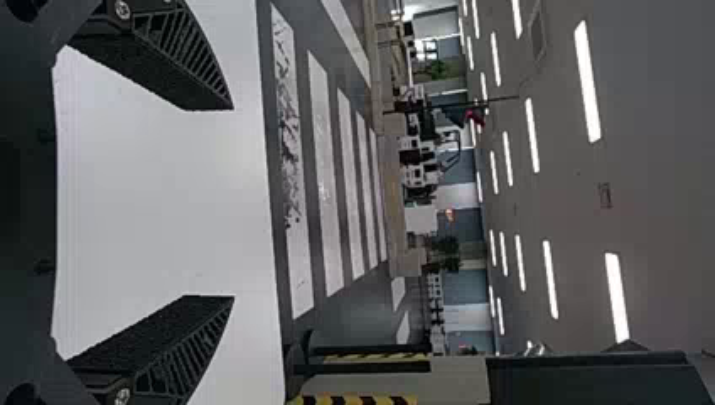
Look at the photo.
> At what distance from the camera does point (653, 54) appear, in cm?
about 272 centimeters
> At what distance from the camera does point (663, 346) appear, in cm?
about 294 centimeters
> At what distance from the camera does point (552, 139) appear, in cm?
about 526 centimeters
